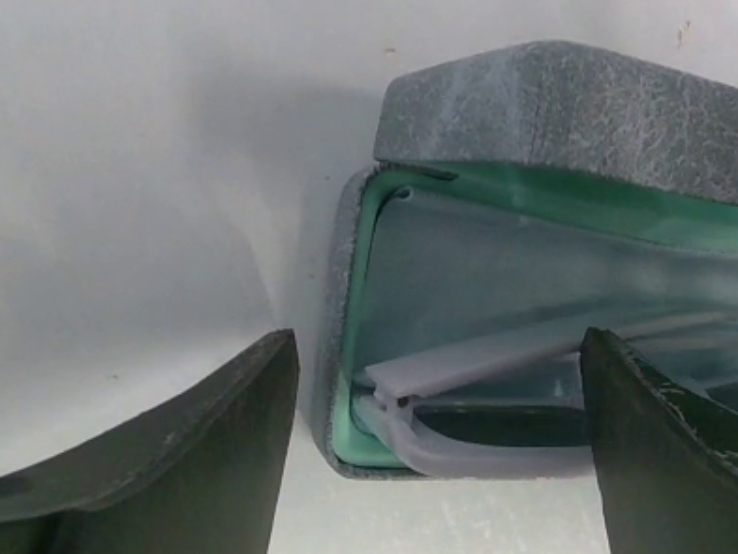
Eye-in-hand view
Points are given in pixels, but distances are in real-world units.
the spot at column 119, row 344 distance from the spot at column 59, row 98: 2 inches
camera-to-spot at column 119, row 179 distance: 6 inches
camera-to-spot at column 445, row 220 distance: 7 inches
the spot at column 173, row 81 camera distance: 6 inches
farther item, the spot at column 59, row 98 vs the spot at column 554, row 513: the spot at column 554, row 513
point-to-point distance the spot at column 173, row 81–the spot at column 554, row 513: 6 inches
